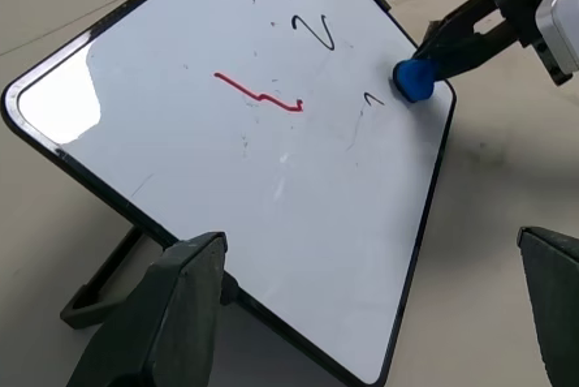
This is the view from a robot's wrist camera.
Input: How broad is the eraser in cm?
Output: 3.2
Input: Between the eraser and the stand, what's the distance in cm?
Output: 26.8
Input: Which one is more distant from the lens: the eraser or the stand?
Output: eraser
